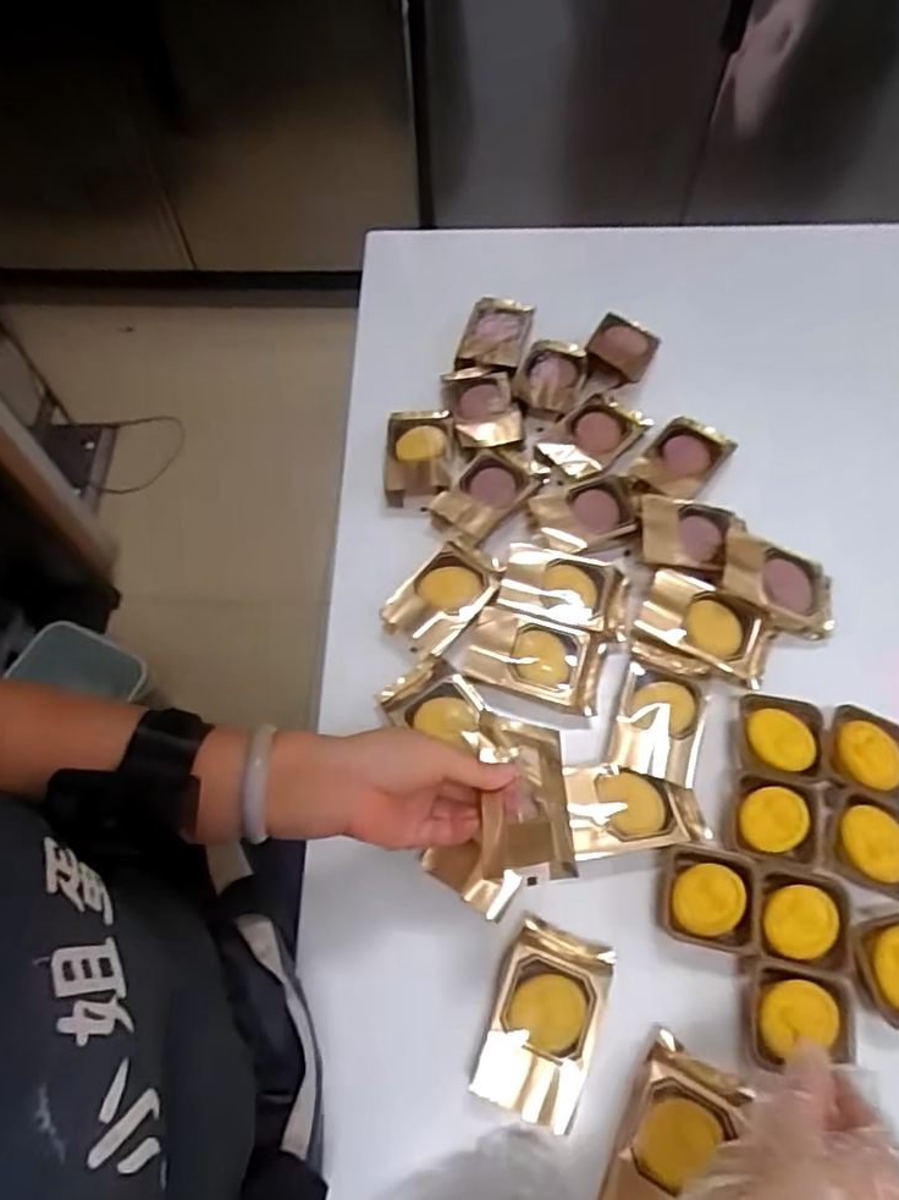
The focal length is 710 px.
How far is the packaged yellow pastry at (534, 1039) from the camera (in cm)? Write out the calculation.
Endpoints: (567, 932), (518, 1118)
True size ≈ 12.6 cm
Apparent size = √((567 - 518)² + (1118 - 932)²) = 192 px
Distance from the camera = focal length · true size / apparent size = 710 · 12.6 / 192 = 46.6 cm
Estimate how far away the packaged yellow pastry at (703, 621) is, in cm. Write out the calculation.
Endpoints: (641, 602), (766, 657)
True size ≈ 11.2 cm
Apparent size = √((766 - 641)² + (657 - 602)²) = 137 px
Distance from the camera = focal length · true size / apparent size = 710 · 11.2 / 137 = 58.0 cm
